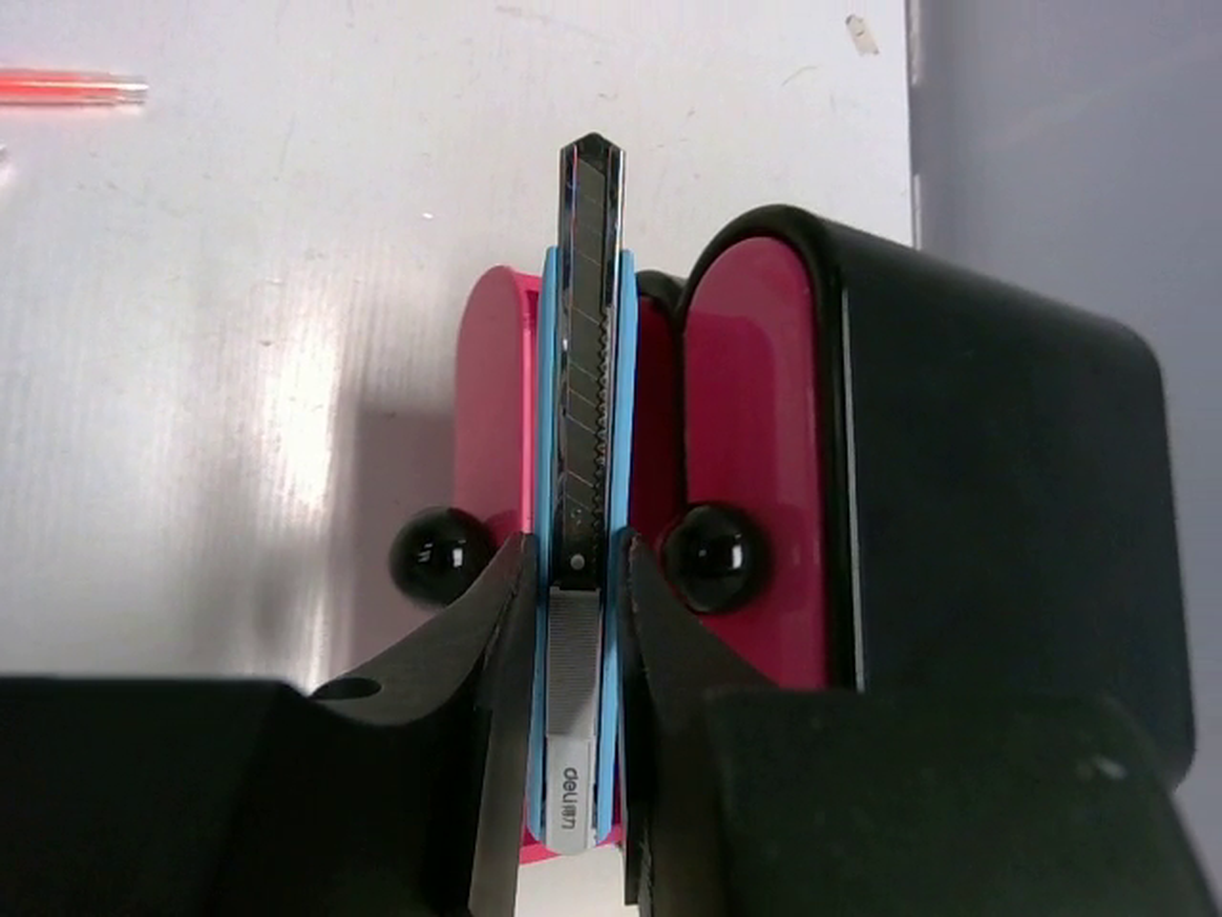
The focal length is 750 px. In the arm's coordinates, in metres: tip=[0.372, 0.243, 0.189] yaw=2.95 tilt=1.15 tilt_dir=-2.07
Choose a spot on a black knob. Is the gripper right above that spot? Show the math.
Black knob: at (443, 549)
Going straight down, the gripper lands at: (444, 562)
Error right in the picture ≈ 0.000 m
Error up in the picture ≈ 0.004 m
Picture right, in the arm's axes = (cos(yaw), sin(yaw)) = (cos(2.95), sin(2.95)) = (-0.982, 0.190)
Picture up, in the arm's axes = (-sin(yaw), cos(yaw)) = (-0.190, -0.982)
Move = error right × picture right + error up × picture up = 0.000 × (-0.982, 0.190) + 0.004 × (-0.190, -0.982) = (-0.001, -0.004) m
Goal = tip + move = (0.372, 0.243) + (-0.001, -0.004) = (0.371, 0.239) m
Distance to move = √((-0.001)² + (-0.004)²) = 0.004 m
Lined up (within 0.02 m)? 0.004 < 0.02, so yes
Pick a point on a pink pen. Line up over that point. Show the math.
Pink pen: at (35, 90)
Going straight down, the gripper lands at: (444, 562)
Error right in the picture ≈ -0.113 m
Error up in the picture ≈ 0.155 m
Picture right, in the arm's axes = (cos(yaw), sin(yaw)) = (cos(2.95), sin(2.95)) = (-0.982, 0.190)
Picture up, in the arm's axes = (-sin(yaw), cos(yaw)) = (-0.190, -0.982)
Move = error right × picture right + error up × picture up = -0.113 × (-0.982, 0.190) + 0.155 × (-0.190, -0.982) = (0.082, -0.174) m
Goal = tip + move = (0.372, 0.243) + (0.082, -0.174) = (0.454, 0.069) m
Distance to move = √(0.082² + (-0.174)²) = 0.192 m
Lined up before the move (within 0.02 m)? 0.192 ≥ 0.02, so no
